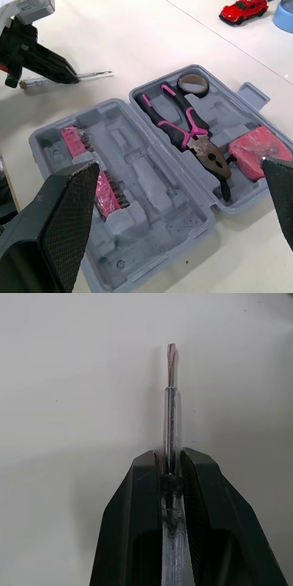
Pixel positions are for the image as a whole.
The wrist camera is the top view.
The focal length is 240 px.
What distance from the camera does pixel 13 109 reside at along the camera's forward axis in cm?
34.1

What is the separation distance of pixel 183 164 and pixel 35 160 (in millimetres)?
174

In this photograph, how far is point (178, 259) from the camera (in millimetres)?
211

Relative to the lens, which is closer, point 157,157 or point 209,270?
point 209,270

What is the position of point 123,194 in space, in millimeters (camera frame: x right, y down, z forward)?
(-24, 49, 244)

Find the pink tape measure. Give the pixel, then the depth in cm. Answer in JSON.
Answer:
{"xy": [257, 147], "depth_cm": 25.4}

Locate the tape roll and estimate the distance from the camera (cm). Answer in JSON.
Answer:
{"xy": [194, 84], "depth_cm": 33.3}

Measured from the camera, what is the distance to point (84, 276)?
210 millimetres

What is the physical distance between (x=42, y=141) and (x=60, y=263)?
247 millimetres

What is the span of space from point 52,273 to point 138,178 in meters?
0.191

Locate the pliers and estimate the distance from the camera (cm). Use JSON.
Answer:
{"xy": [199, 125], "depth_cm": 27.8}

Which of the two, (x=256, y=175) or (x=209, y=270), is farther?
(x=256, y=175)

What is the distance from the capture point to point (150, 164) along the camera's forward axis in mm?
264

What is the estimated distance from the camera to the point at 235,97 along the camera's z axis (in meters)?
0.303

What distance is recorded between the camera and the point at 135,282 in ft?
0.629

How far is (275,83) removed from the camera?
0.340 metres

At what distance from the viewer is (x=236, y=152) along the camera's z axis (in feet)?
0.835

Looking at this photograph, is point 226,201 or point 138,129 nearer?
point 226,201

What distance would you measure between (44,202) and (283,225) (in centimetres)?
8.1

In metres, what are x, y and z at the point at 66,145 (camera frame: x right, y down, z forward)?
(-0.095, -0.001, 0.288)
